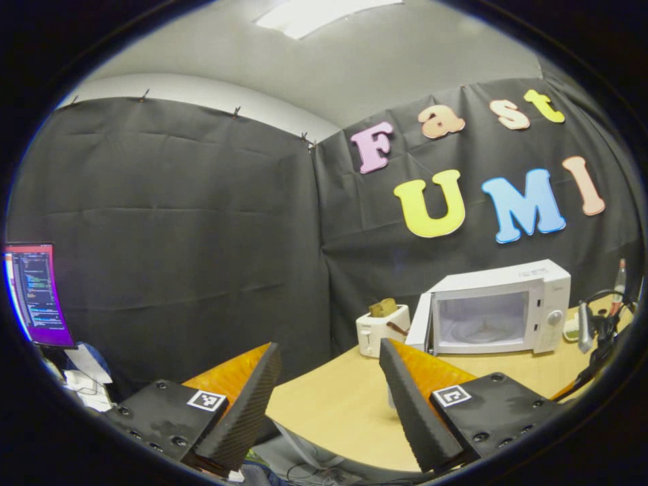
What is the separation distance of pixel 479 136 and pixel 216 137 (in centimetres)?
142.9

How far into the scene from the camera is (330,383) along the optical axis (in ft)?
1.777

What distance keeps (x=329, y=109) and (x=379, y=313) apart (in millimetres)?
3033

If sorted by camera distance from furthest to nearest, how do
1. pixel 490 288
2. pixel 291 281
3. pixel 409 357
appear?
pixel 291 281 → pixel 490 288 → pixel 409 357

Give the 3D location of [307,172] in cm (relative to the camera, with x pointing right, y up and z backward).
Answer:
(-11.4, 54.9, -140.3)

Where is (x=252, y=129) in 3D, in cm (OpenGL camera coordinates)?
(-47.9, 86.1, -119.6)

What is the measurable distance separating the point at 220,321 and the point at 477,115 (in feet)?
5.693

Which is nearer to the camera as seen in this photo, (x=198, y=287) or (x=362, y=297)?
(x=198, y=287)

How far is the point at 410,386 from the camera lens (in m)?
0.073

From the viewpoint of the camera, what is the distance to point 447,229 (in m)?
0.877

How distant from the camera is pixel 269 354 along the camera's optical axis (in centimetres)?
11.7

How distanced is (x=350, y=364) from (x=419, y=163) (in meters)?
1.123

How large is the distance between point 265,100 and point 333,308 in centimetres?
277.0

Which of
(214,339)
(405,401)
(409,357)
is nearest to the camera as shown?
(405,401)

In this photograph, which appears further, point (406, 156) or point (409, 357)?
point (406, 156)

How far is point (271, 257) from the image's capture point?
103.6 centimetres

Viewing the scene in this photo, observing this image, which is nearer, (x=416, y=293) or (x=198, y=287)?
(x=198, y=287)

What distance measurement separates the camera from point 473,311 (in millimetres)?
556

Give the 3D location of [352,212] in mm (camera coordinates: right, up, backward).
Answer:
(163, 195, -1212)

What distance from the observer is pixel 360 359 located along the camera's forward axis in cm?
68.9

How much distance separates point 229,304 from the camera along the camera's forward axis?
83.1 cm

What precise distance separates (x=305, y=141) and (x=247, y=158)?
64.7cm

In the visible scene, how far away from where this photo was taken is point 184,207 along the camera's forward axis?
2.599 feet
